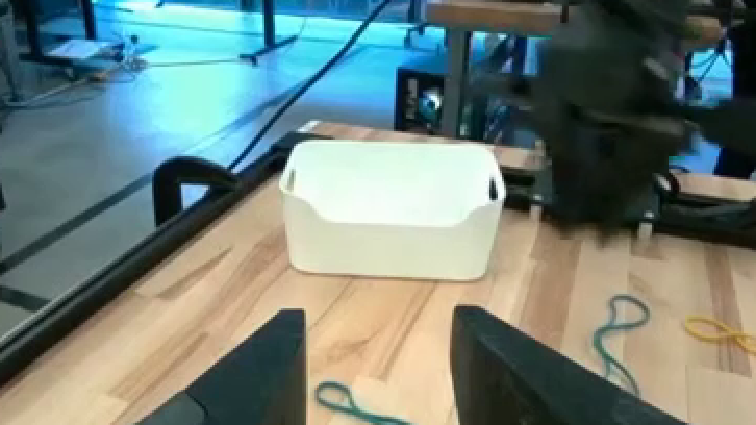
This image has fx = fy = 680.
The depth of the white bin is 68.1 cm.
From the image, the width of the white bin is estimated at 18.7 cm.
